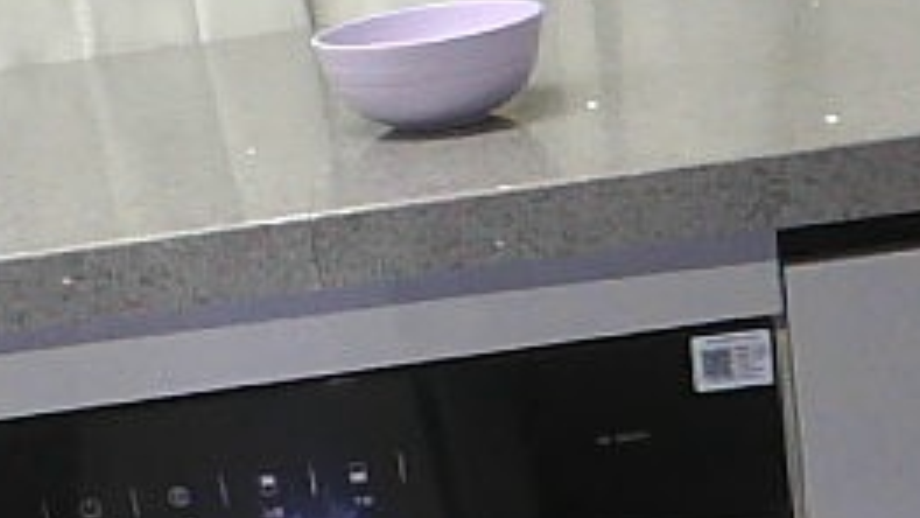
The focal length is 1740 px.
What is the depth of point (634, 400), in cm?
88.7
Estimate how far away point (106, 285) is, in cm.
85.2
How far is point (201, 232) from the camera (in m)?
0.84
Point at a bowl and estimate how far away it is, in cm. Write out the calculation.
Pixel: (428, 64)
Opposite edges: (329, 81), (536, 52)
Size in the image = sqrt((536 - 329)^2 + (81 - 52)^2) = 209 px
Actual size: about 11.6 cm
Depth = focal length * actual size / size in the image = 1740 * 11.6 / 209 = 96.6 cm
